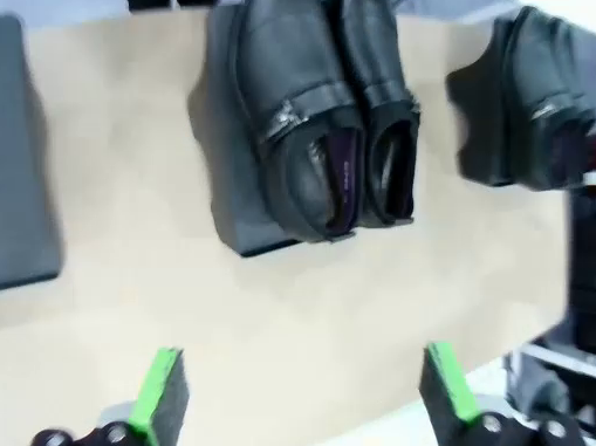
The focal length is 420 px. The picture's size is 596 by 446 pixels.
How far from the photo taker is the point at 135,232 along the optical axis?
444mm

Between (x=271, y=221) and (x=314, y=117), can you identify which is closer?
(x=314, y=117)

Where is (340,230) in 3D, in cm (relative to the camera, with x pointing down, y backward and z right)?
(0.6, -37.3, 3.7)

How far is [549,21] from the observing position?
0.515 m

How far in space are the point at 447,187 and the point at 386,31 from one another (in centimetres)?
31.1

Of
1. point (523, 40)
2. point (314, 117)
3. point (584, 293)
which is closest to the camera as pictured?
point (314, 117)

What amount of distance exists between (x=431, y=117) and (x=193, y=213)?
1.233ft

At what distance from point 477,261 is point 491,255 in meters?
0.039

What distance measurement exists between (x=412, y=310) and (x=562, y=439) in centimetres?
54.4

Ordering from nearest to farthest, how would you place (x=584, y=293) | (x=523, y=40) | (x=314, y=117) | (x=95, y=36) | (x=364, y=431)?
(x=314, y=117), (x=95, y=36), (x=523, y=40), (x=364, y=431), (x=584, y=293)

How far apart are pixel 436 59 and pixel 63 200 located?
0.556 m

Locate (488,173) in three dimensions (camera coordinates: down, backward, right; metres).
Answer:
(-0.075, -0.586, 0.283)

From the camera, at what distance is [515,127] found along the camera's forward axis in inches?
21.64

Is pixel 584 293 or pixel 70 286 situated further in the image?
pixel 584 293

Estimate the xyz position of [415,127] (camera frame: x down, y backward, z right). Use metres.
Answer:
(-0.089, -0.377, 0.108)

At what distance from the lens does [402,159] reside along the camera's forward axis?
38.5cm

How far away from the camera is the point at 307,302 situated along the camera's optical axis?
1.752ft

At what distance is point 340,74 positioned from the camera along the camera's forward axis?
1.139ft

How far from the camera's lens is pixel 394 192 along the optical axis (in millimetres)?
392

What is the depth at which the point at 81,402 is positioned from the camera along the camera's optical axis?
41.8 cm

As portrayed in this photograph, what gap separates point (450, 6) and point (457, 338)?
1.635 metres

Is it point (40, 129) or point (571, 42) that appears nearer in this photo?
point (40, 129)

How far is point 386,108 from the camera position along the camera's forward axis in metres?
0.356
